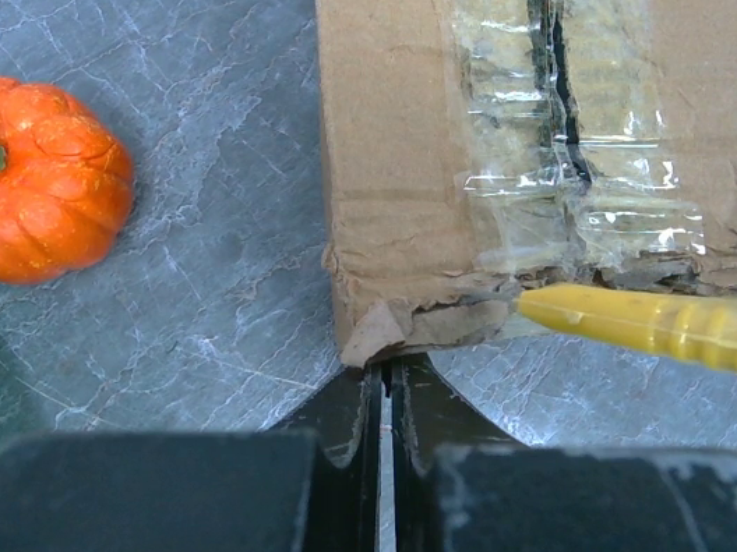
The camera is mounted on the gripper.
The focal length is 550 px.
> Is the point at (581, 32) more in the foreground than the point at (278, 102)?
a. Yes b. No
a
> Distance of the point at (432, 416) relative to the point at (288, 501)? Roughly is fine.
0.05 meters
> Judging from the image, how far is the point at (607, 201) from the point at (278, 102)?
a. 0.18 meters b. 1.30 meters c. 0.35 meters d. 0.67 meters
a
> Work out how far the point at (557, 425) is from the point at (76, 300).
a. 0.22 meters b. 0.46 meters c. 0.95 meters d. 1.95 meters
a
> between the point at (557, 425) and the point at (432, 416) which is further from camera
a. the point at (432, 416) b. the point at (557, 425)
b
> Estimate the distance from the camera to the point at (288, 501). Roughly is fine.
0.04 meters
